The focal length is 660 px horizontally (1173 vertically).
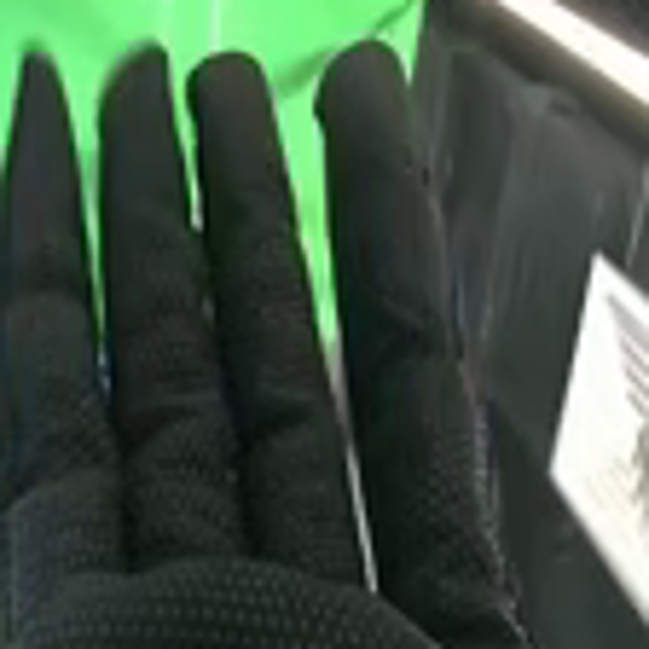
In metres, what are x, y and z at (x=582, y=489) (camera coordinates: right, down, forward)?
(0.832, 0.306, 2.296)

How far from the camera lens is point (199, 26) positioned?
3.897 ft

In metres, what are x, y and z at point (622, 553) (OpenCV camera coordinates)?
(0.909, 0.400, 2.181)

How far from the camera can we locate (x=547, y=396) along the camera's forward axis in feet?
7.94

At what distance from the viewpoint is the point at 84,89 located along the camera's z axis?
110.9 cm

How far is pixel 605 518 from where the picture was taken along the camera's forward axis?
2228mm

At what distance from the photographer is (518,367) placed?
253.2 cm

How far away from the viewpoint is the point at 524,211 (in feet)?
8.19

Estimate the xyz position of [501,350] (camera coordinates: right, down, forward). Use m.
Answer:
(0.650, 0.056, 2.596)

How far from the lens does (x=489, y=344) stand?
2645 mm

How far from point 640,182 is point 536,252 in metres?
0.38

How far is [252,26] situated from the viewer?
1.24 meters

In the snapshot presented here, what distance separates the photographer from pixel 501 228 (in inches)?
101.74
